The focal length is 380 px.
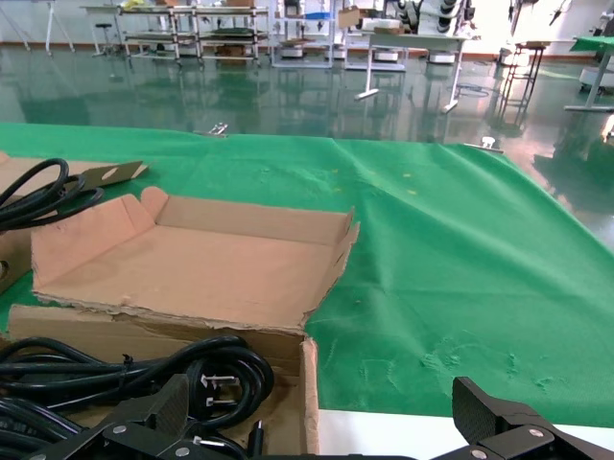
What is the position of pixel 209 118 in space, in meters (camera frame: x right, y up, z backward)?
(-0.872, 0.998, -3.299)

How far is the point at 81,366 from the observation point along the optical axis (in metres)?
0.248

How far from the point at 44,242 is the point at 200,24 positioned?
5.718 metres

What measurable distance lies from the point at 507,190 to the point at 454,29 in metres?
3.140

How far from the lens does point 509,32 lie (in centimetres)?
395.6

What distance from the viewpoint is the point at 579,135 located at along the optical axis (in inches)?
115.39

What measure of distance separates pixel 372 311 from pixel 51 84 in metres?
5.108

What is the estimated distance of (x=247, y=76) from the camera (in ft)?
14.807

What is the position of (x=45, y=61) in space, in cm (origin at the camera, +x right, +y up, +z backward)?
(-352.2, 227.5, -497.1)

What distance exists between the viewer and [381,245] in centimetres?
42.0

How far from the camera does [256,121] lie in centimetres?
324.4

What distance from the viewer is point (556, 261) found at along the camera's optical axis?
396 millimetres

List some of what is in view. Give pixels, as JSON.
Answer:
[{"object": "cords", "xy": [193, 375]}]

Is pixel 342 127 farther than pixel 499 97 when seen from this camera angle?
No

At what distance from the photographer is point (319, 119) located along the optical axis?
10.640ft

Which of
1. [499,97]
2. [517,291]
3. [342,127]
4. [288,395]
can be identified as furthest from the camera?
[499,97]

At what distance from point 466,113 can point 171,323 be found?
3.603 m

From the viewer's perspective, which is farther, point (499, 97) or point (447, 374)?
point (499, 97)
